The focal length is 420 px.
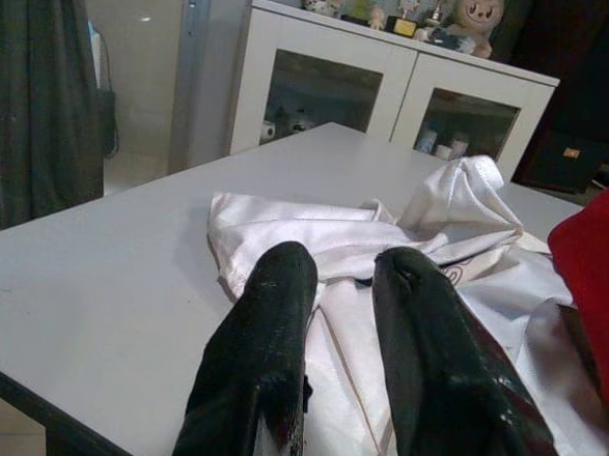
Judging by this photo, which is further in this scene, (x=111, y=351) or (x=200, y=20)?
(x=200, y=20)

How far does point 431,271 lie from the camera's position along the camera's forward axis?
0.272 ft

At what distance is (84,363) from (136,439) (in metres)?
0.046

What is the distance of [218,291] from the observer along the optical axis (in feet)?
0.831

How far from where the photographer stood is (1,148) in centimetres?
108.3

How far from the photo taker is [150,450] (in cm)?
16.1

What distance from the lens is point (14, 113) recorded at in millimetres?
1040

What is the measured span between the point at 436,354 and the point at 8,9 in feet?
3.977

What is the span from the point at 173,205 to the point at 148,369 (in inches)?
6.68

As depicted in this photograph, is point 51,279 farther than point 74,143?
No

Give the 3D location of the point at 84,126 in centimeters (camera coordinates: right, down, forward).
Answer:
(-56.9, -26.1, 110.2)

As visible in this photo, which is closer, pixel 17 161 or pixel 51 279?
pixel 51 279

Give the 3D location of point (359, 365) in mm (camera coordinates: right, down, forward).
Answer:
(26, 66, 202)

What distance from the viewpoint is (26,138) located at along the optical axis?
1.084 meters

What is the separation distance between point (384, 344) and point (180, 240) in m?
0.229

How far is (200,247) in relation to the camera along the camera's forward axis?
0.293 metres

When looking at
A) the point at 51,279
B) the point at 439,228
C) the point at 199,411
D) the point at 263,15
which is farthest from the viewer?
the point at 263,15

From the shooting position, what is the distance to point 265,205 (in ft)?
1.051

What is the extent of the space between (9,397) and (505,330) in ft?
0.775

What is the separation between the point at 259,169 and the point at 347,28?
56.5 centimetres

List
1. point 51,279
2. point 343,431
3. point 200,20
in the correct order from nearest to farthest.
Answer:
point 343,431, point 51,279, point 200,20

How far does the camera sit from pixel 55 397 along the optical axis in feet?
0.563

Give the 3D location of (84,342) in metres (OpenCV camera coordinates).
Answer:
(-0.103, 0.054, 0.198)
